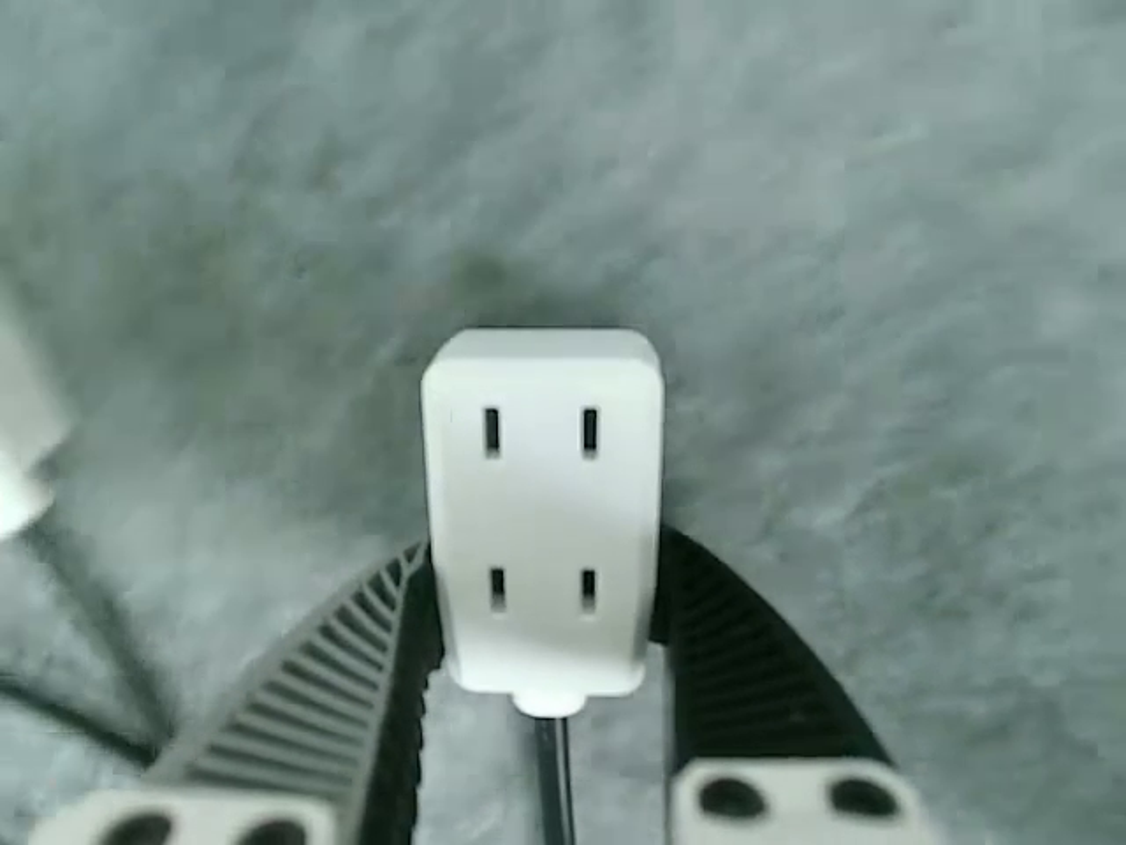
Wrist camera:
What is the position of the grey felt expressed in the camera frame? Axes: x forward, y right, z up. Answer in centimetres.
(11.1, 4.2, 2.9)
